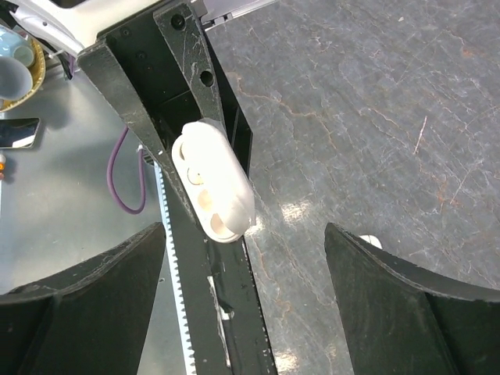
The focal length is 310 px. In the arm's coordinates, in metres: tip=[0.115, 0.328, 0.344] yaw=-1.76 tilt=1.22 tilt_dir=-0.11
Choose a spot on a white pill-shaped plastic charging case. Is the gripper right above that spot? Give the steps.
White pill-shaped plastic charging case: at (217, 187)
Where the gripper would land: (247, 233)
Offset right in the picture: about -0.011 m
Offset up in the picture: about 0.020 m
Picture right, in the arm's axes = (cos(yaw), sin(yaw)) = (cos(-1.76), sin(-1.76)) = (-0.188, -0.982)
Picture up, in the arm's axes = (-sin(yaw), cos(yaw)) = (0.982, -0.188)
Move = offset right * picture right + offset up * picture up = -0.011 * (-0.188, -0.982) + 0.020 * (0.982, -0.188) = (0.022, 0.007) m
Goal = tip + move = (0.115, 0.328) + (0.022, 0.007) = (0.137, 0.335) m
Distance to move = sqrt(0.022^2 + 0.007^2) = 0.023 m
Lined up (within 0.02 m)? 0.023 >= 0.02, so no
